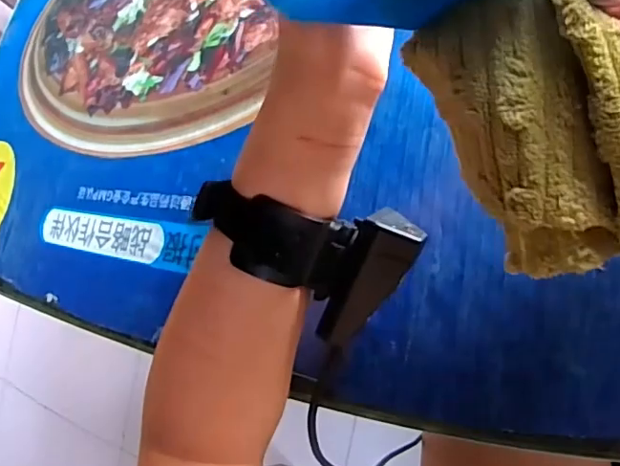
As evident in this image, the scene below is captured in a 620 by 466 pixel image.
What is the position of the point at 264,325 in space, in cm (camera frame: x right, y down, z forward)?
(-2.3, 4.6, 29.0)

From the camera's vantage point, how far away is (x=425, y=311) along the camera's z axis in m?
0.318

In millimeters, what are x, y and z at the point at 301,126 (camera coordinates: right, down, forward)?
(-4, -47, 260)

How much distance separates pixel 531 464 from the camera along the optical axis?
0.454 meters

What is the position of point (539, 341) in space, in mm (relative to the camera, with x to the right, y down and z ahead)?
(116, 58, 283)

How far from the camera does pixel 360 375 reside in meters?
0.326

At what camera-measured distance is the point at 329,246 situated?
294 mm

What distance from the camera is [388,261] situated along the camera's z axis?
0.287 metres

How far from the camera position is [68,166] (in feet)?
1.675

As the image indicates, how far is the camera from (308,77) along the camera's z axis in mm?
254

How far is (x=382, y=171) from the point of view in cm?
34.9

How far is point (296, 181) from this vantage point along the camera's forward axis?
0.272 metres
